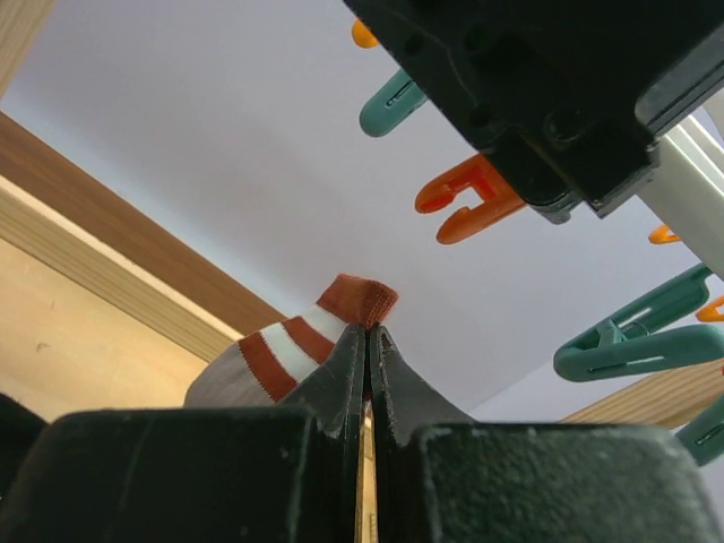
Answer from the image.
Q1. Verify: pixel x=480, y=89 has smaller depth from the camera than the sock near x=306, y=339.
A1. yes

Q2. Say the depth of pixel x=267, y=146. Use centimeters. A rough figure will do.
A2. 59 centimeters

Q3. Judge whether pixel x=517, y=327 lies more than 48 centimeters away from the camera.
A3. yes

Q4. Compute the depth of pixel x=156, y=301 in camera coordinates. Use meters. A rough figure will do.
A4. 0.45 meters

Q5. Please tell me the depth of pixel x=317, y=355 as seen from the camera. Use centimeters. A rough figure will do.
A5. 16 centimeters

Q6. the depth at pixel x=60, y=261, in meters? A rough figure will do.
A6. 0.42 meters

